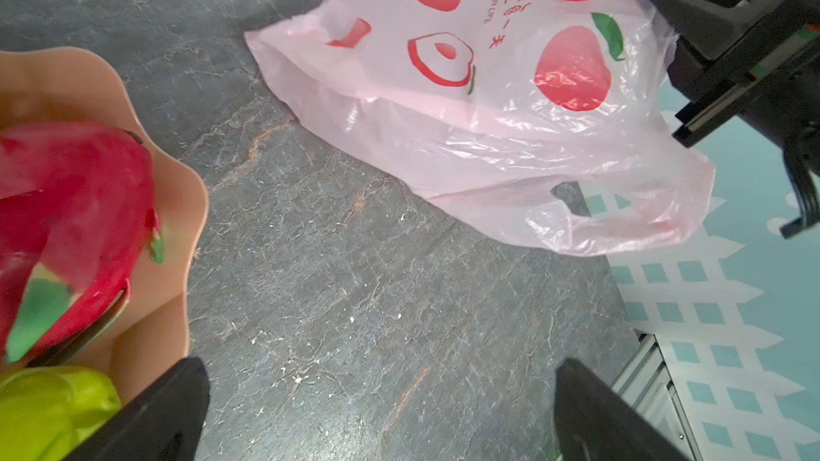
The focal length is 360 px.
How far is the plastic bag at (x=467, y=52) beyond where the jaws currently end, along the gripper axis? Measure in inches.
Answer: around 8.2 in
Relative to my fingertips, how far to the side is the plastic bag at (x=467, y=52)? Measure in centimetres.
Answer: right 6.9 cm
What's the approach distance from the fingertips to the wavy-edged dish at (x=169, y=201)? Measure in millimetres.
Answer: around 137 mm
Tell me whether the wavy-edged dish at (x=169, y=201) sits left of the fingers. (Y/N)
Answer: Y
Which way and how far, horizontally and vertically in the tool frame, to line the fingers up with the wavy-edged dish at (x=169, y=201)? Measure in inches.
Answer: left 5.1 in; down 1.0 in
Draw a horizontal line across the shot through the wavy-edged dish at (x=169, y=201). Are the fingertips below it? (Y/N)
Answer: Y
